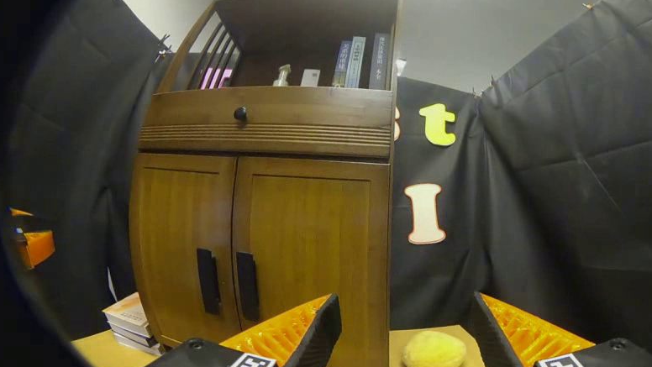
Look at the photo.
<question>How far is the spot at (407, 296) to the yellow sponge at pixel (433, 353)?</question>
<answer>About 62.4 centimeters</answer>
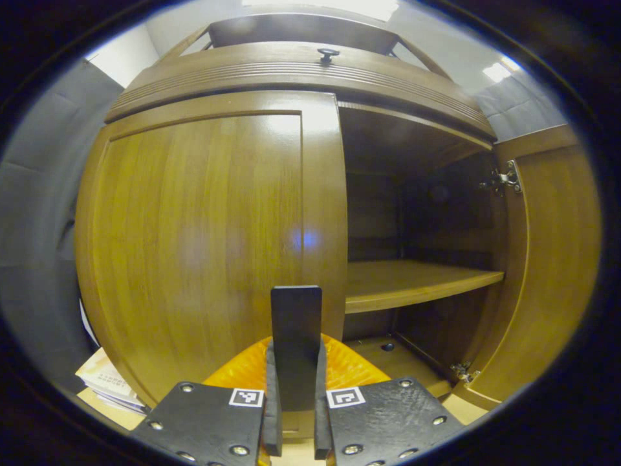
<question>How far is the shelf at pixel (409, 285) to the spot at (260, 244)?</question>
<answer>About 18.8 centimeters</answer>
